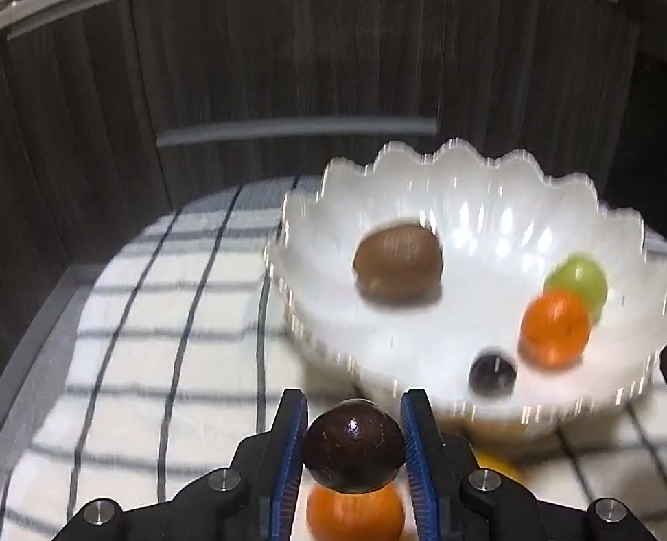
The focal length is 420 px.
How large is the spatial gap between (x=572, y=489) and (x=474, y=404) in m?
0.080

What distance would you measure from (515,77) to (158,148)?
74.0 cm

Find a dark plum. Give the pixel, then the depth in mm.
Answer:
[353, 446], 102 mm

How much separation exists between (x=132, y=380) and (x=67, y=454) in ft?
0.232

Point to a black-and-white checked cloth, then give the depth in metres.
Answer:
(153, 350), 0.281 metres

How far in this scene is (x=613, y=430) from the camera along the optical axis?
0.210 metres

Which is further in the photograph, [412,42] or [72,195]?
[72,195]

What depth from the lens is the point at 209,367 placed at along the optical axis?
26.9 centimetres

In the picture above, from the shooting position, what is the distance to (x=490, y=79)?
0.712 meters

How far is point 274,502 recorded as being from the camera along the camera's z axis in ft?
0.223

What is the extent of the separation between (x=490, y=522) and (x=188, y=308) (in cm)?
29.1

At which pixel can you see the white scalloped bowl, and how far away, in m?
(469, 213), 0.362 m

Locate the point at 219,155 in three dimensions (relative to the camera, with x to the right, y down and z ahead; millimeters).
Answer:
(-239, -241, 837)

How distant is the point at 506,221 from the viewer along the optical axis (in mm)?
352

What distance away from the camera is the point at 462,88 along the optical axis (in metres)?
0.730

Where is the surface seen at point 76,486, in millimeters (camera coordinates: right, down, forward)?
(-156, 126, 194)

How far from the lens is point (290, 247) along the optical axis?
0.281 meters

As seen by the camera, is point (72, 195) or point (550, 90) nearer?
point (550, 90)

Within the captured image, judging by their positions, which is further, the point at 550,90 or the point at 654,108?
the point at 550,90

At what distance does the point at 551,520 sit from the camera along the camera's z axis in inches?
2.41
